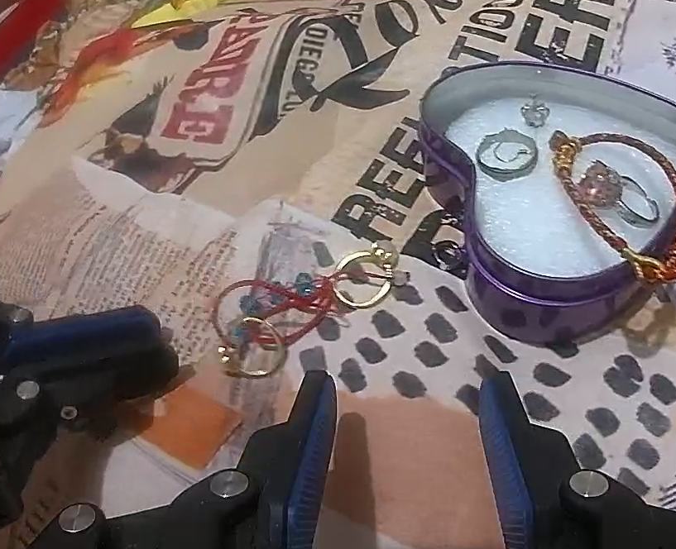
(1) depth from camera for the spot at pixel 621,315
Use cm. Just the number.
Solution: 14.3
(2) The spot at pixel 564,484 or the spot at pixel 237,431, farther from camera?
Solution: spot at pixel 237,431
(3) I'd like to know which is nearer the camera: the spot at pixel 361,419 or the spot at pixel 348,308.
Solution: spot at pixel 361,419
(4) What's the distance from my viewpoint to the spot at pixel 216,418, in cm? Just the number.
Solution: 14.5
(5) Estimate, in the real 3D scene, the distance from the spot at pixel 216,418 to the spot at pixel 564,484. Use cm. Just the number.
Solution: 10.2
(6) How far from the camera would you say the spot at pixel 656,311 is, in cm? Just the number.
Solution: 14.0
